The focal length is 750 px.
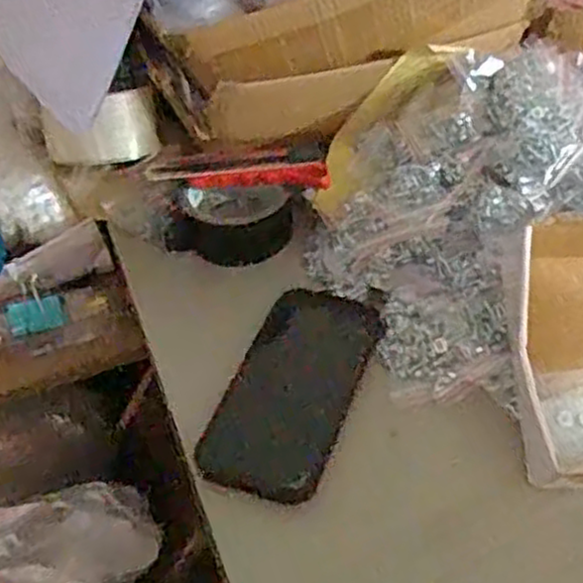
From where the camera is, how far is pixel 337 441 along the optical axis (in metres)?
0.508

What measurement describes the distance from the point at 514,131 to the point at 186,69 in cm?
26.9

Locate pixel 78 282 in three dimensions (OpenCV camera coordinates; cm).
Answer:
(-19.0, -1.1, 71.9)

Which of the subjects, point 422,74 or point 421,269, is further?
point 422,74

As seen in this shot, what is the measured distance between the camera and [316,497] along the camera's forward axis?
48.8cm

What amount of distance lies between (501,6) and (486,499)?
0.430 meters

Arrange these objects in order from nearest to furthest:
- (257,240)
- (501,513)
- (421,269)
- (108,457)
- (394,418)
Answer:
1. (501,513)
2. (394,418)
3. (421,269)
4. (257,240)
5. (108,457)

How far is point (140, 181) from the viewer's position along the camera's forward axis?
0.659 meters

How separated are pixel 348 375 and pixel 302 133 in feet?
0.798

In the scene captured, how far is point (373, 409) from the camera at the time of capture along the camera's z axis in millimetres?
523

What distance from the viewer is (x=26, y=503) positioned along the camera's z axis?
853 mm

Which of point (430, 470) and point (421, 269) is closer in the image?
point (430, 470)

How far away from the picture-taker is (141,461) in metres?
0.886

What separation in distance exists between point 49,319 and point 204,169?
188 millimetres

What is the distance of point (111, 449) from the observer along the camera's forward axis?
0.877 m

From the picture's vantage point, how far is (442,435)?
0.507 meters

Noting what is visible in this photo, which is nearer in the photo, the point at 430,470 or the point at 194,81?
the point at 430,470

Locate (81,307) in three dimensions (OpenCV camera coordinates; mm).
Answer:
(-183, 12, 707)

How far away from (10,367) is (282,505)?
1.044 ft

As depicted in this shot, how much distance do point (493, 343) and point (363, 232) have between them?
13.8 cm

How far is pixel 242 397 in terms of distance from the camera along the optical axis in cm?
52.9

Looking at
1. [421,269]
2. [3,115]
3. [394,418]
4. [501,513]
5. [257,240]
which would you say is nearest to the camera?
[501,513]

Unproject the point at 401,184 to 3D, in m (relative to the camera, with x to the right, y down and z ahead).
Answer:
(0.089, -0.086, 0.591)
